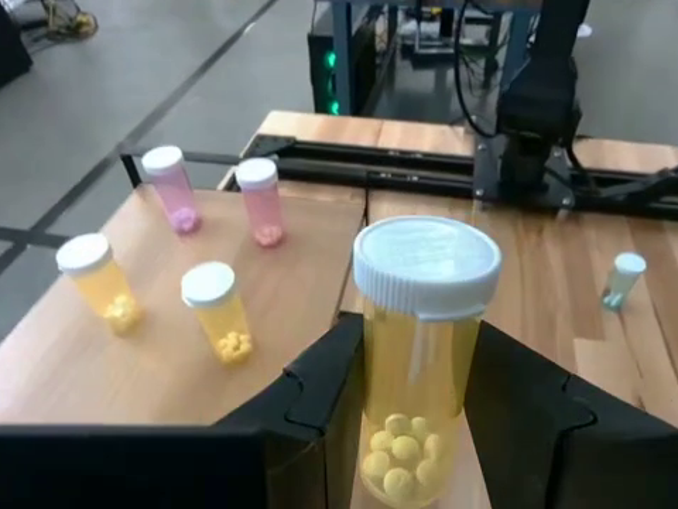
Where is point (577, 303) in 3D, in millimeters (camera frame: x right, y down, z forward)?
(247, 51, 454)

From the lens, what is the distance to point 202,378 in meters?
0.26

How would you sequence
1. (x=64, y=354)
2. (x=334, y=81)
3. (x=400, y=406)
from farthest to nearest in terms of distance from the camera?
(x=334, y=81)
(x=64, y=354)
(x=400, y=406)

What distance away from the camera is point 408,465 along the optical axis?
3.89 inches

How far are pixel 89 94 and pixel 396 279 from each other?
3.05 metres

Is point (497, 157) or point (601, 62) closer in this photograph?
point (497, 157)

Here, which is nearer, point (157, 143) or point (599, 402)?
point (599, 402)

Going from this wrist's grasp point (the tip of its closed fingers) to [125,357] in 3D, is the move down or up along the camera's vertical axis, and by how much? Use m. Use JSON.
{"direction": "down", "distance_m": 0.040}

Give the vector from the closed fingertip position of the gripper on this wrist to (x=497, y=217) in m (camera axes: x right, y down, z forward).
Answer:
(0.178, -0.066, 0.445)

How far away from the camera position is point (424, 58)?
7.236 ft

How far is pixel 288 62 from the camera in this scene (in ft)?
9.26

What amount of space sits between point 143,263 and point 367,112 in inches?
73.04

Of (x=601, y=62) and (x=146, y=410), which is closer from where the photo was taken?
(x=146, y=410)

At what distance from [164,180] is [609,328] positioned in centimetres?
41.9

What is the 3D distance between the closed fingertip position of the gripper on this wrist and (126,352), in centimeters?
22.7

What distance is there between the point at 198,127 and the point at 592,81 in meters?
2.17

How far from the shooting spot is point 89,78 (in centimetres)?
278.3

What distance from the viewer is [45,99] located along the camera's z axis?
262.4 centimetres

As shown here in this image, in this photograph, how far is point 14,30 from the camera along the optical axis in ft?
9.00

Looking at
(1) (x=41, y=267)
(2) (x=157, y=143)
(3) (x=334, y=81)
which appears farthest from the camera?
(2) (x=157, y=143)

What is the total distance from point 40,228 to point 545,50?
1982 mm

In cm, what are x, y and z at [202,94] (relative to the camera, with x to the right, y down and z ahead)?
(-74.6, -88.5, 259.4)

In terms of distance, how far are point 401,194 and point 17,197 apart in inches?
79.89

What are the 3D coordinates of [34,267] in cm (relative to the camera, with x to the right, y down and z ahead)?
(-108.7, 4.9, 172.4)

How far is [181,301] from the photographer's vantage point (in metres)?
0.31

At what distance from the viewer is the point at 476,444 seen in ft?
0.29

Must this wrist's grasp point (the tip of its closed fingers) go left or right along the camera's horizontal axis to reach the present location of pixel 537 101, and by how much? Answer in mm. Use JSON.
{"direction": "right", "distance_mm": 198}
